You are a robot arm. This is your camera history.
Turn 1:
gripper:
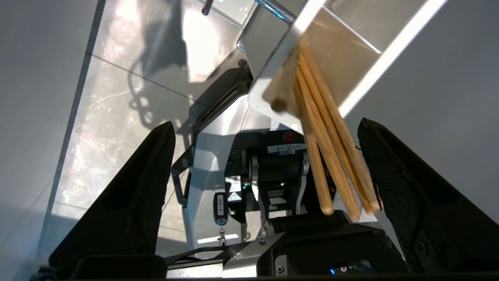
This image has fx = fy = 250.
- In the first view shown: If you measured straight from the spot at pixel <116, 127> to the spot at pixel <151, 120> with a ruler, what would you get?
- ~4.8 inches.
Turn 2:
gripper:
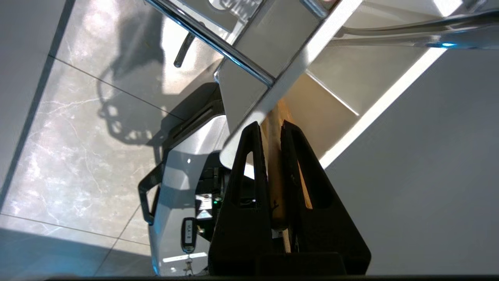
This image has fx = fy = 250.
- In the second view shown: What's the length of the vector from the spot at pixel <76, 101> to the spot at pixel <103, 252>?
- ~29.7 inches.
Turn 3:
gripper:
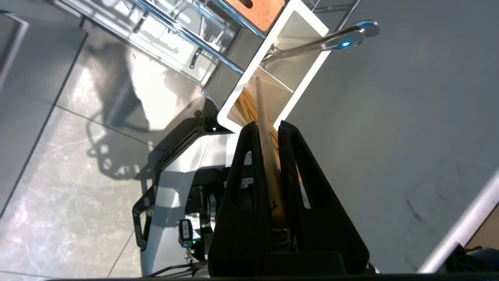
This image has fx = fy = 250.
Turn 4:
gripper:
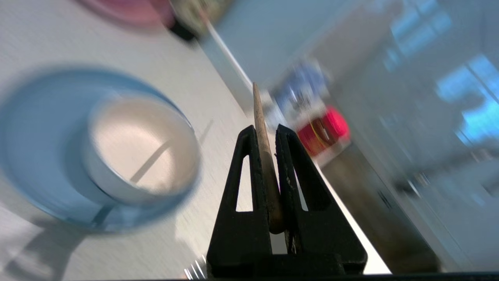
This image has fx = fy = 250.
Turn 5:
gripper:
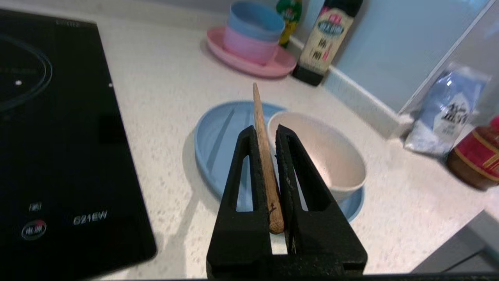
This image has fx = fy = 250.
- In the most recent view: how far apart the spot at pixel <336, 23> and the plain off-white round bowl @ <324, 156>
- ~12.7 inches.
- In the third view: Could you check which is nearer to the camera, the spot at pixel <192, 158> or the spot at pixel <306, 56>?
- The spot at pixel <306, 56>.
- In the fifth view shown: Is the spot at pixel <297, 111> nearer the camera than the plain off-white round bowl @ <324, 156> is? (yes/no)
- No.
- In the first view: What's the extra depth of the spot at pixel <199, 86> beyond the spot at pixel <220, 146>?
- ~7.4 inches.
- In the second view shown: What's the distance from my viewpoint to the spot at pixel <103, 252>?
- ~44.5 inches.
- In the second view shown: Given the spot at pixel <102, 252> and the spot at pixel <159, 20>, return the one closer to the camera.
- The spot at pixel <159, 20>.
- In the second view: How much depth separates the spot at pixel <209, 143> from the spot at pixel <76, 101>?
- ~5.9 inches.
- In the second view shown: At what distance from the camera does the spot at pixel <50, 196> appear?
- ~35.0 inches.
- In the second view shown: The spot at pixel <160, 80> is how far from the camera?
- ~29.0 inches.
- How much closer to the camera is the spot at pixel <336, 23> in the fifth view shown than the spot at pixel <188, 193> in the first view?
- 9.0 inches.
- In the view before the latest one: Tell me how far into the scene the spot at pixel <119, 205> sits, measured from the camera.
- ~10.4 inches.
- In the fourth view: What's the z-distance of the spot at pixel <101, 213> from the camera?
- ~9.8 inches.
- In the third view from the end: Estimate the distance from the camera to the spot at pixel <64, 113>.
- ~30.1 inches.
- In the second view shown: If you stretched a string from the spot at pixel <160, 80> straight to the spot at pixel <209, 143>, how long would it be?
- ~11.8 inches.
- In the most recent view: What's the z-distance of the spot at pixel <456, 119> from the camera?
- ~17.6 inches.
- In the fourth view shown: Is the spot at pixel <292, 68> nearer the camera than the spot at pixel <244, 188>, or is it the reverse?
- The spot at pixel <244, 188>.
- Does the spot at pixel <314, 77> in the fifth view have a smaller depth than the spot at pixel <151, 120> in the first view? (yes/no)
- Yes.
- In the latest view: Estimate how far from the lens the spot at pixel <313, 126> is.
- ~12.4 inches.
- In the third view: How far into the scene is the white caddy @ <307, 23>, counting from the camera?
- ~11.2 inches.
